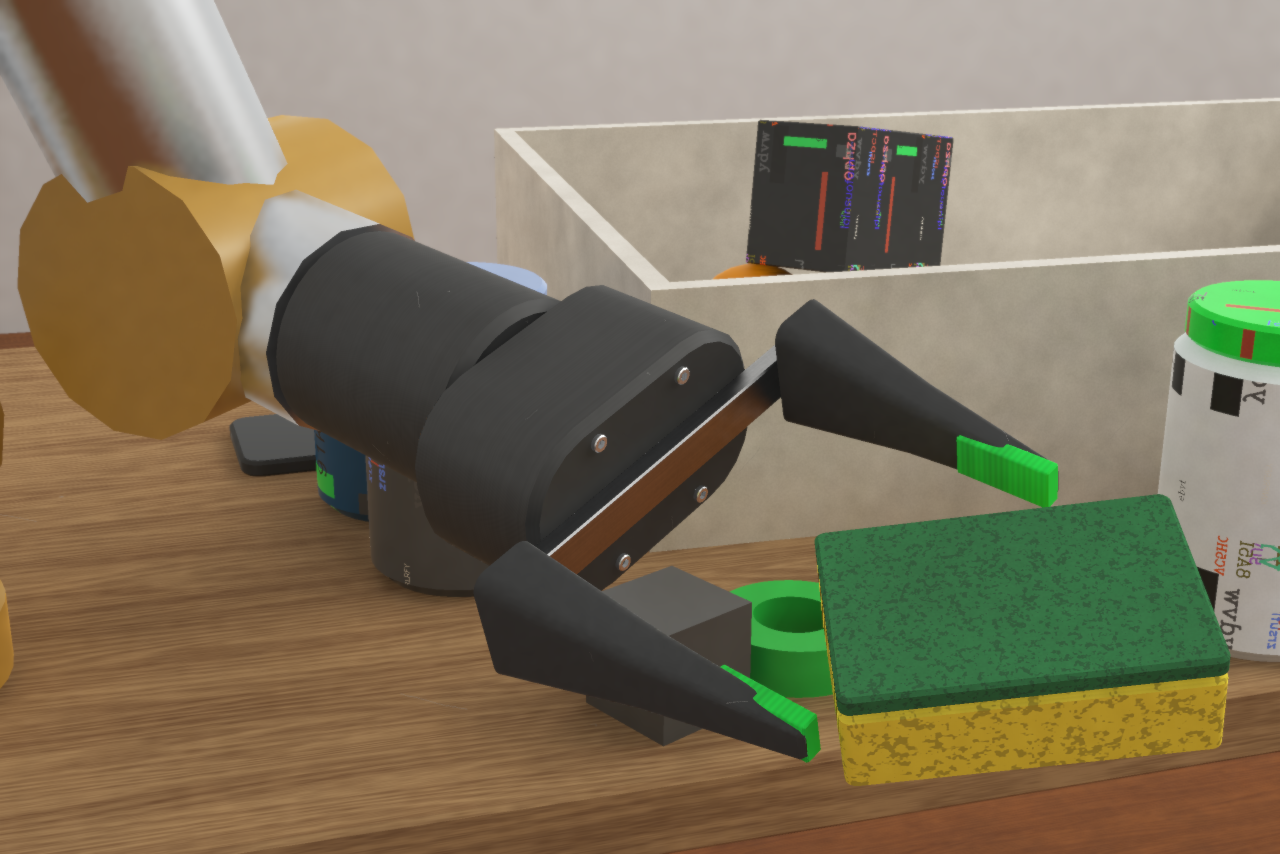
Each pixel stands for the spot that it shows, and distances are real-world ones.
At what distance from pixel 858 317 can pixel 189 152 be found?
32.2 centimetres

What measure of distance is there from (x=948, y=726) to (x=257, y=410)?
2.060ft

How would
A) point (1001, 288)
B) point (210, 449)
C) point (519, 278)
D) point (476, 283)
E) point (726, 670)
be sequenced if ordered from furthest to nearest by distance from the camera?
1. point (210, 449)
2. point (1001, 288)
3. point (519, 278)
4. point (476, 283)
5. point (726, 670)

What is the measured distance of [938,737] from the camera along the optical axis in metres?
0.395

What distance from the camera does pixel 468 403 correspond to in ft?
1.547

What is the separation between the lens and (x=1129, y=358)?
2.618ft

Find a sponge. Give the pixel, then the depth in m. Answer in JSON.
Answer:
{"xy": [1019, 641], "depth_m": 0.393}

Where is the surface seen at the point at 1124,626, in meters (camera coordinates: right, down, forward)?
(0.109, 0.045, 0.392)

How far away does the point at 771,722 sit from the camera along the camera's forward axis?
1.309ft

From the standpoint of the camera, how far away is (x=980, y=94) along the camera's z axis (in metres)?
3.895

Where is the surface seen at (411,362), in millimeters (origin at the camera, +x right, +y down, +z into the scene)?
(-65, -18, 495)

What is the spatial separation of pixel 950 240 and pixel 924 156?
0.223 m

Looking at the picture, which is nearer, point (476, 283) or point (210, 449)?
point (476, 283)

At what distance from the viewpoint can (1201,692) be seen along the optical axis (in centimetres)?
38.7

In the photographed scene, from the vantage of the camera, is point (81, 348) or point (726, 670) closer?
point (726, 670)

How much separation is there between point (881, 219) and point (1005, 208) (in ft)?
0.920

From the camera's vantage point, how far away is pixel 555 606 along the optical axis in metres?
0.426

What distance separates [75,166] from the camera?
0.542 metres
